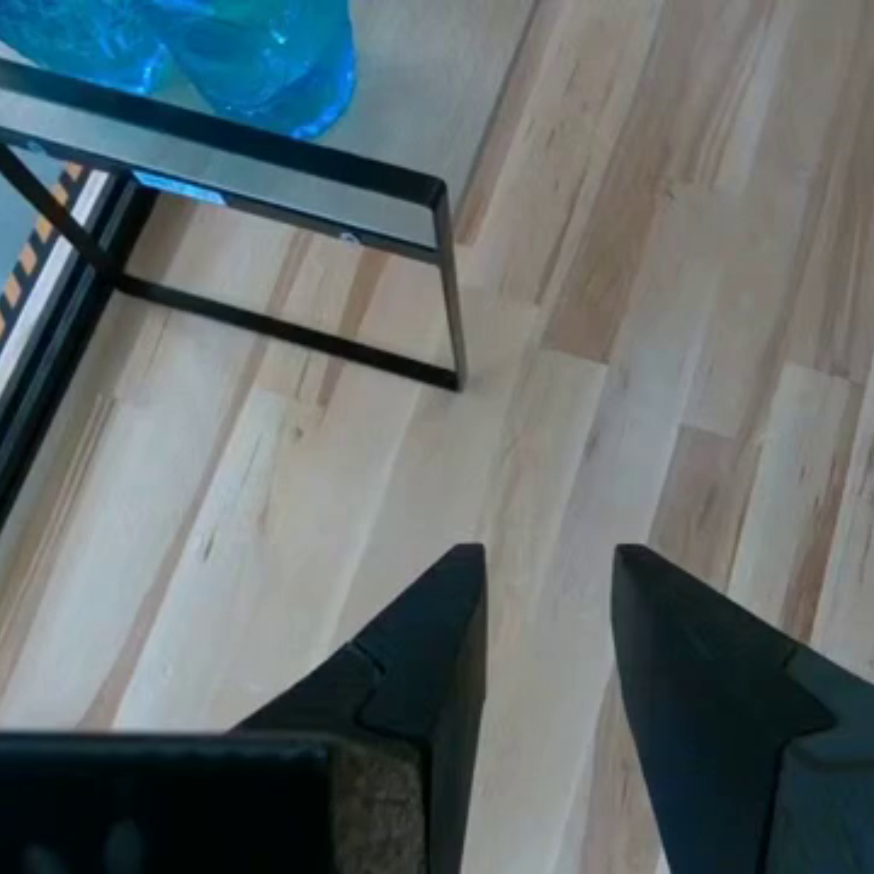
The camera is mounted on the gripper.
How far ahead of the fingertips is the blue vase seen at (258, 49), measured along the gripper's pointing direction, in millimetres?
170 millimetres or so.
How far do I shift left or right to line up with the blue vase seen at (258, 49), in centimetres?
Roughly 8.1 centimetres to the left.
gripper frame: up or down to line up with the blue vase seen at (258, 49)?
It's up.
